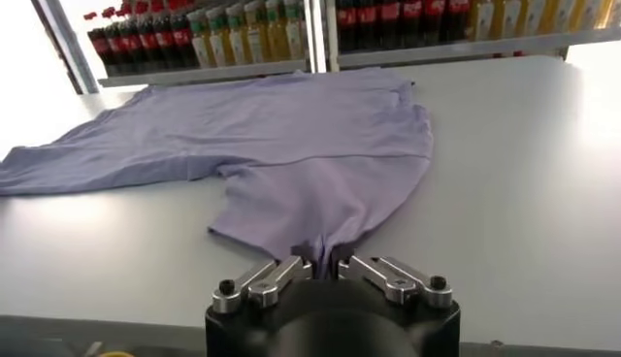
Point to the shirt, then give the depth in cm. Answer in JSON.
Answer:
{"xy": [292, 146], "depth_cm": 40.1}

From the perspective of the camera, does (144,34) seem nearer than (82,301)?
No

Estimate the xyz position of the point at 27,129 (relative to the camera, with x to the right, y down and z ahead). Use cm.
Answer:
(-55.8, -10.3, 62.2)

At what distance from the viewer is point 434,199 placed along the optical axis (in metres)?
0.296

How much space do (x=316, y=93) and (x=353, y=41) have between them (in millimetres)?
672

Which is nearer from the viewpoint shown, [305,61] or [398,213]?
[398,213]

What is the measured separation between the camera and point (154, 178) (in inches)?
14.84

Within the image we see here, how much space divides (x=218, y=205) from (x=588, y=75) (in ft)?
1.893

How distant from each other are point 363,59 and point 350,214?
3.219ft

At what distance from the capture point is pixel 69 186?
38.5 cm

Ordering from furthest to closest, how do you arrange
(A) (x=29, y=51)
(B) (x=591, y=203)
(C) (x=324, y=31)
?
(A) (x=29, y=51) → (C) (x=324, y=31) → (B) (x=591, y=203)

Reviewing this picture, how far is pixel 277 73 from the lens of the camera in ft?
4.053

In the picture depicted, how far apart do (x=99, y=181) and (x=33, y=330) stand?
0.604ft

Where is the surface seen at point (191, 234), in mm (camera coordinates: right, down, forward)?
(-112, 47, 295)

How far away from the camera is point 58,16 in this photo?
1.879m

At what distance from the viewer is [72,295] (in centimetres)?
25.1

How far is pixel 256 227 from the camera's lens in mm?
273

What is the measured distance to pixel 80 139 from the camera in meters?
0.532
